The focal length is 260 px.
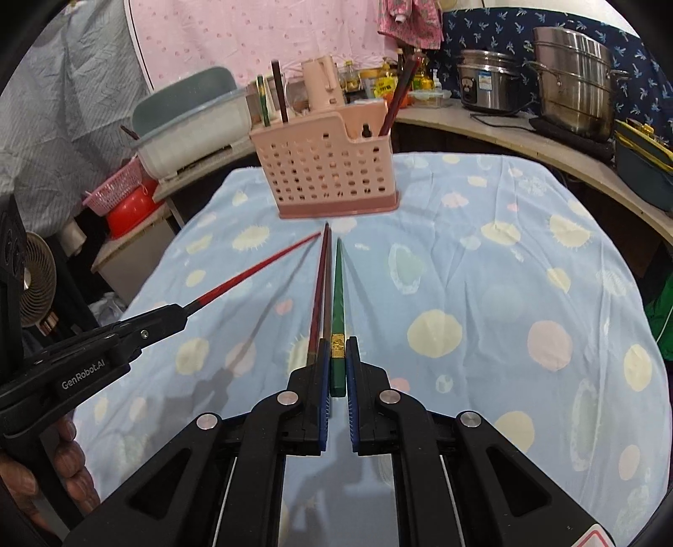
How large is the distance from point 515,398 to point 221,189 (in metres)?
0.66

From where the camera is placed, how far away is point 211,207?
1.621ft

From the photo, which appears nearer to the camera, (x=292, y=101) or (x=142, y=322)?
(x=142, y=322)

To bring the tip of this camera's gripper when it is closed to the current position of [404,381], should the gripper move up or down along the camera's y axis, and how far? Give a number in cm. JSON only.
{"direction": "down", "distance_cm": 3.7}

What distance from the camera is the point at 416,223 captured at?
0.31 meters

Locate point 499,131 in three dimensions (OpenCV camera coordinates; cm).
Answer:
(43.4, -40.7, 51.7)

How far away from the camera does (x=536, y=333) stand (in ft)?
0.56

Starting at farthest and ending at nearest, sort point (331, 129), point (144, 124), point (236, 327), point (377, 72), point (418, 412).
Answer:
point (377, 72) > point (144, 124) > point (331, 129) > point (236, 327) > point (418, 412)

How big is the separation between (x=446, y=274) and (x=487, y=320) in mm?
65

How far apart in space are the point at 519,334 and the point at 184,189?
2.753ft

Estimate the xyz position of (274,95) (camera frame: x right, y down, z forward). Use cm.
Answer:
(-24.0, -69.9, 76.7)

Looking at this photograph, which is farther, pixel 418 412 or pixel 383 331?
pixel 383 331

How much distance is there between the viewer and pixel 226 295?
294mm

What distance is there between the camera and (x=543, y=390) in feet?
0.45

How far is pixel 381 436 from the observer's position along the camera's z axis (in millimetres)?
61

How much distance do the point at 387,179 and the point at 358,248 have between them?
0.10 metres

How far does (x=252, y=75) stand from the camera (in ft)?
2.51

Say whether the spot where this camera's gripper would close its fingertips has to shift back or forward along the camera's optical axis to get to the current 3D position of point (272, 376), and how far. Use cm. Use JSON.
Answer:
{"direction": "forward", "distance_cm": 7.5}

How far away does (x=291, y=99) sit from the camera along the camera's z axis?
36.79 inches

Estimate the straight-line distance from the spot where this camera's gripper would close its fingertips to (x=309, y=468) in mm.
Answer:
93

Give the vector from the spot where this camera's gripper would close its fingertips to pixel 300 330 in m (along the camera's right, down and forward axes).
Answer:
(-0.036, 0.007, 0.106)

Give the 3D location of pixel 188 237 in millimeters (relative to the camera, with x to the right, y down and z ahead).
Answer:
(-279, -84, 423)

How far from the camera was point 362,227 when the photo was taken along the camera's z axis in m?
0.33

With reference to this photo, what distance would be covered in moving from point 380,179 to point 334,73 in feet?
2.66

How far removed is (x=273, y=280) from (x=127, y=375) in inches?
8.78

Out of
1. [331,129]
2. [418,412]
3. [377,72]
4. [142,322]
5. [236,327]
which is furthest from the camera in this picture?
[377,72]

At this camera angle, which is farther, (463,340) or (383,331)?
(383,331)
